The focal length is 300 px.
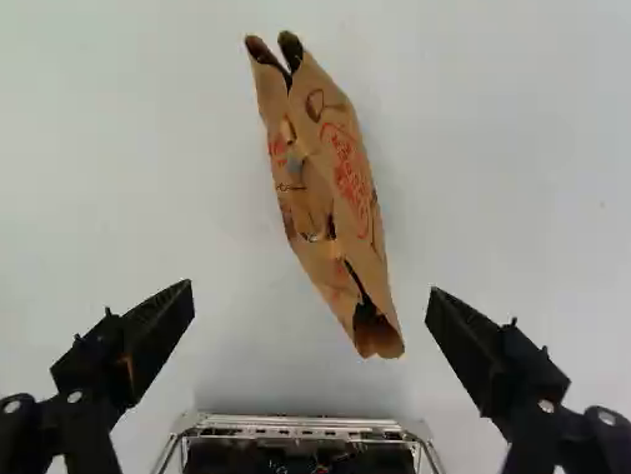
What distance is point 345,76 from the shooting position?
55.2 centimetres

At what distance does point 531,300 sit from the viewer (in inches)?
25.98

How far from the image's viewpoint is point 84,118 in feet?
1.80

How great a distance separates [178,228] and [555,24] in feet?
2.70

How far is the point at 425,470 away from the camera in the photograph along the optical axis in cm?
65.9

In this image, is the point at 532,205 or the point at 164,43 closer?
the point at 164,43

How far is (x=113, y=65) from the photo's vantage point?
531 millimetres

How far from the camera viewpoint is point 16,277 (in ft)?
1.99

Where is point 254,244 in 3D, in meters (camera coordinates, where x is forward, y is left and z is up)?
(0.613, 0.126, -0.015)

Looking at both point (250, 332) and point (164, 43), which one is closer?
point (164, 43)

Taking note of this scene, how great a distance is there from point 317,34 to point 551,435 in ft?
2.04

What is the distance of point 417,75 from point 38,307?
2.998 ft

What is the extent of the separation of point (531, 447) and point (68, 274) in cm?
78.4

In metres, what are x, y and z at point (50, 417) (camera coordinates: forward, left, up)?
(0.101, 0.091, -0.062)

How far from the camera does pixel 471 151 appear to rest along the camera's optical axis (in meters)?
0.59

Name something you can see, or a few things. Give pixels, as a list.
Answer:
- bag [334, 186]

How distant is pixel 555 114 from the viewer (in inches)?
22.64
